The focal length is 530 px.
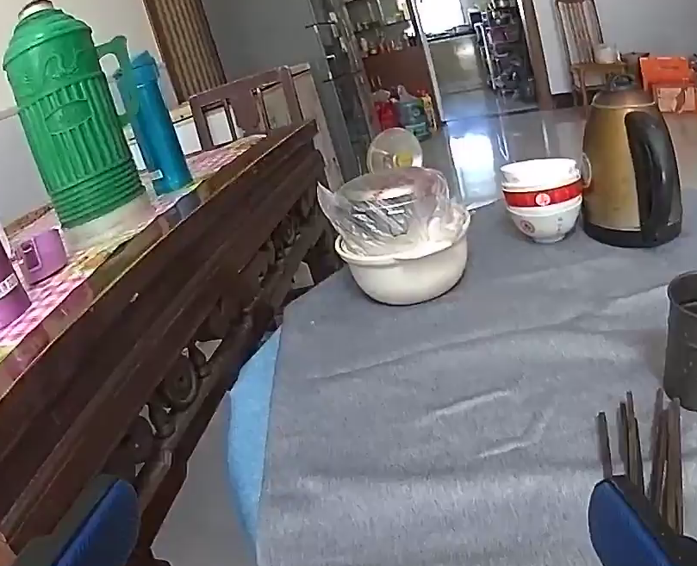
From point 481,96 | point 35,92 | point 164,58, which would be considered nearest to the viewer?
point 35,92

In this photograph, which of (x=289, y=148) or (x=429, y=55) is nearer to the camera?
(x=289, y=148)

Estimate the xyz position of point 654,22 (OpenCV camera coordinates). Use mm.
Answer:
(2723, -2428, 3785)

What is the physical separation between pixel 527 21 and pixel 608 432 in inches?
182.88

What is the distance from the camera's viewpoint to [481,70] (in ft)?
15.386

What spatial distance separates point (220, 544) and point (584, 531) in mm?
1075

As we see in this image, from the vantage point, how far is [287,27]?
2839 millimetres

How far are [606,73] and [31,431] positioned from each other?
4.742 m

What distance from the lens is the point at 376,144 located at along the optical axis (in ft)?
9.096

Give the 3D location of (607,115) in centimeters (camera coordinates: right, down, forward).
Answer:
(38.4, -25.8, 69.7)

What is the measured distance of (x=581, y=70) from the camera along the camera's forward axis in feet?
13.166

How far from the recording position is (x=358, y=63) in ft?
12.430

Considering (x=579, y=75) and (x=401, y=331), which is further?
(x=579, y=75)

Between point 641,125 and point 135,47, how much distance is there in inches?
88.42

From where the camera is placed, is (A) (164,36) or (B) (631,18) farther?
(B) (631,18)

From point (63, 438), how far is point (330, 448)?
0.264 metres

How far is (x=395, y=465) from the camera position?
0.477m

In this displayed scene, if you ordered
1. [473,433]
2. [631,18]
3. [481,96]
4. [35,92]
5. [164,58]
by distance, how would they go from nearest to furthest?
[473,433]
[35,92]
[164,58]
[631,18]
[481,96]

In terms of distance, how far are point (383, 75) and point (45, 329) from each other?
4.485 meters

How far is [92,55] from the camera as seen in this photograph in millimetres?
660

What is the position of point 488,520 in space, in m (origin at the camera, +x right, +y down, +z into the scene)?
(0.115, 0.193, 0.390)

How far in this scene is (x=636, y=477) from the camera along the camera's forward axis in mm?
376

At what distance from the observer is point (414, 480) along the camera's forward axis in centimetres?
45.5
